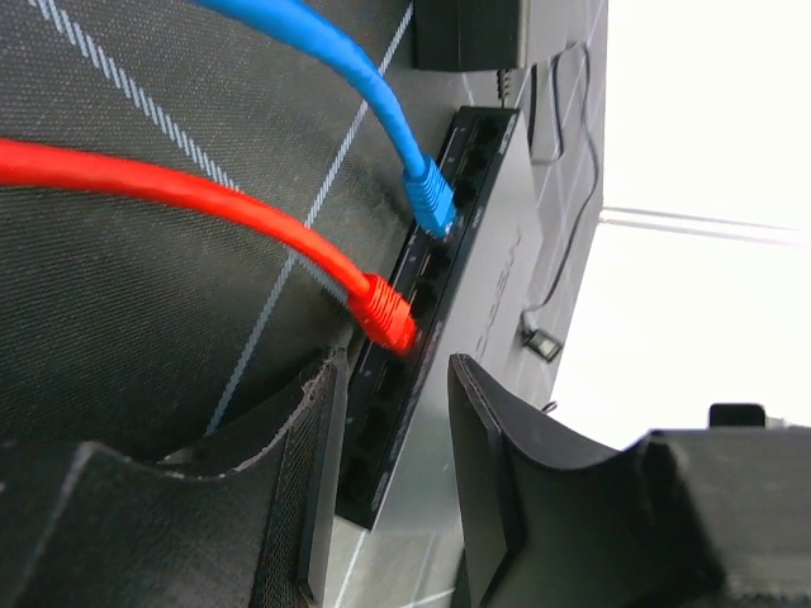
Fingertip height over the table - 2 centimetres
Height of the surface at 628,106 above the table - 2 centimetres
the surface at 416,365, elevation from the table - 2 centimetres
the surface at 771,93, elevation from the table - 15 centimetres
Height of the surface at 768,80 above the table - 15 centimetres
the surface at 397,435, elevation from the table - 2 centimetres
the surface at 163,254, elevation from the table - 0 centimetres
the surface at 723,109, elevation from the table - 12 centimetres
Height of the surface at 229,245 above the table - 0 centimetres
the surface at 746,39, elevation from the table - 12 centimetres
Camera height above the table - 8 centimetres
